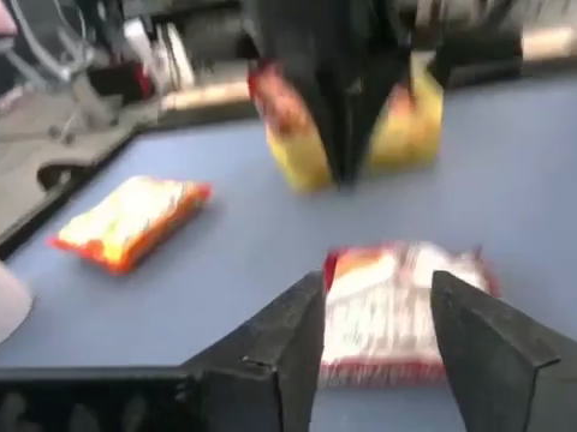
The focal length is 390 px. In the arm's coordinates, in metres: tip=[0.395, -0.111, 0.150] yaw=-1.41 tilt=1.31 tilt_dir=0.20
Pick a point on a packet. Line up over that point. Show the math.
Packet: at (400, 305)
Going straight down, the gripper lands: below the picture
Offset right in the picture ≈ 0.010 m
Offset up in the picture ≈ 0.084 m
Picture right, in the arm's axes = (cos(yaw), sin(yaw)) = (cos(-1.41), sin(-1.41)) = (0.160, -0.987)
Picture up, in the arm's axes = (-sin(yaw), cos(yaw)) = (0.987, 0.160)
Move = offset right × picture right + offset up × picture up = 0.010 × (0.160, -0.987) + 0.084 × (0.987, 0.160) = (0.085, 0.004) m
New position = tip + move = (0.395, -0.111) + (0.085, 0.004) = (0.480, -0.107) m
Length of the move = √(0.085² + 0.004²) = 0.085 m
Lined up before the move (within 0.02 m)? 0.085 ≥ 0.02, so no
